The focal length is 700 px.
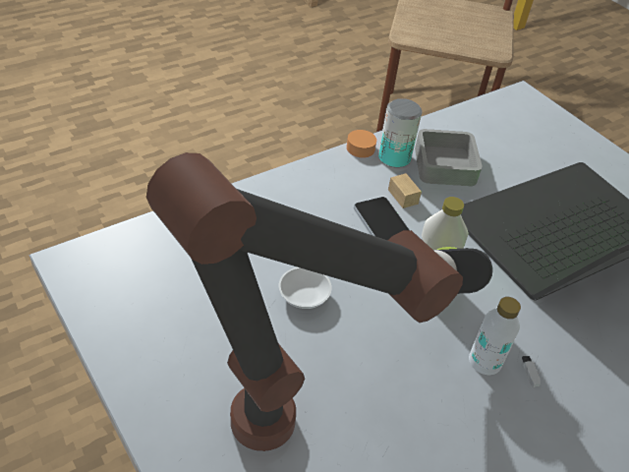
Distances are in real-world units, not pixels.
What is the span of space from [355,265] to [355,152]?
0.738m

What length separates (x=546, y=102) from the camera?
5.203 ft

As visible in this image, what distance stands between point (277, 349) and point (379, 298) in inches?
13.91

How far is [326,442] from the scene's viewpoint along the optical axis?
0.947 m

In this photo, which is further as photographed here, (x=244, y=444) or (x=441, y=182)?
(x=441, y=182)

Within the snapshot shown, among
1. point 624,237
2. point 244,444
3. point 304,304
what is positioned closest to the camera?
point 244,444

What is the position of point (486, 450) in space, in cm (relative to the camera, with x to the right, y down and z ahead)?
(23.6, 29.4, 95.8)

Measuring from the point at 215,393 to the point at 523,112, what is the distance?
0.963m

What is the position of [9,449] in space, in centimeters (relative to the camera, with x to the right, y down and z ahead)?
(-76.8, 53.8, 175.9)

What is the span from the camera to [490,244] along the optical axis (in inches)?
48.35

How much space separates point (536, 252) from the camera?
122.2 cm

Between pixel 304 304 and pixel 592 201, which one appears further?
pixel 592 201

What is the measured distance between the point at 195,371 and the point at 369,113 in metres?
2.075

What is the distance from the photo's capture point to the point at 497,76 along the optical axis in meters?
2.457

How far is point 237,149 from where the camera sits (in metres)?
2.677

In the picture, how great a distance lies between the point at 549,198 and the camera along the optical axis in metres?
1.331

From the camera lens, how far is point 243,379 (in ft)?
2.797
